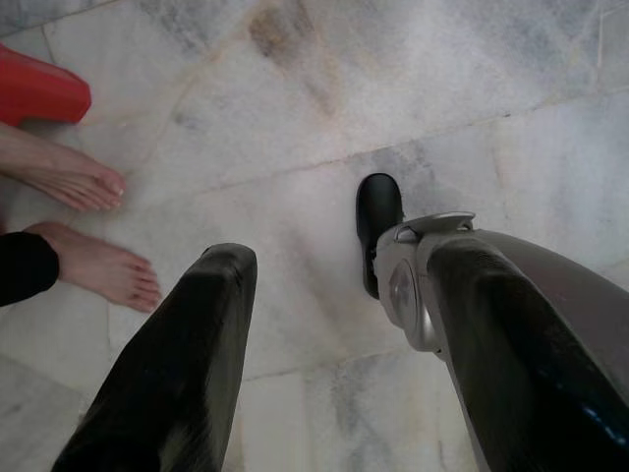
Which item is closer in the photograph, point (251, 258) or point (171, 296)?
point (171, 296)

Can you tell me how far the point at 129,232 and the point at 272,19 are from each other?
15.81 inches

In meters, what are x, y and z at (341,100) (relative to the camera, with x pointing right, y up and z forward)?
(0.037, 0.197, 0.597)

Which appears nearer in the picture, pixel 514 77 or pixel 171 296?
pixel 171 296

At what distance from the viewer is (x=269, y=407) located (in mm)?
659

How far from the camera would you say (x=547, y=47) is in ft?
1.888

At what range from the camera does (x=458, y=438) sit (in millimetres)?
649

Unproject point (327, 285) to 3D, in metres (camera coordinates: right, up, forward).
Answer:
(0.017, -0.085, 0.631)

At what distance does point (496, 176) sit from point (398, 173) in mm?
148

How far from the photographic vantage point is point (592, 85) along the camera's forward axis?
57.8cm

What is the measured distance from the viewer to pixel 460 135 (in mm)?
593

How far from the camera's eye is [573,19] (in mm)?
569

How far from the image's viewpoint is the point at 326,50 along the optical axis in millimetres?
591

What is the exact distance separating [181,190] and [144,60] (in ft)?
0.671

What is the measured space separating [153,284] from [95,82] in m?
0.331

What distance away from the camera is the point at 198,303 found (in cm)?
6.8

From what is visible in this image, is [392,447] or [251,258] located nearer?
[251,258]

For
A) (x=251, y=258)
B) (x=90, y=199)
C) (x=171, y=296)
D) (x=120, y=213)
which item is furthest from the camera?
(x=120, y=213)

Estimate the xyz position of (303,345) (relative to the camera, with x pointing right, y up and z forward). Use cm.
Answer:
(-2.2, -18.4, 64.5)

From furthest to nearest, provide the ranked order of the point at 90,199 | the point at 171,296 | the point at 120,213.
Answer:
the point at 120,213, the point at 90,199, the point at 171,296

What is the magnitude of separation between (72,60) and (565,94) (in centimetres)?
75.1

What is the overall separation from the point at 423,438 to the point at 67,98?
768 mm

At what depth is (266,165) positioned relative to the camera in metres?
0.614
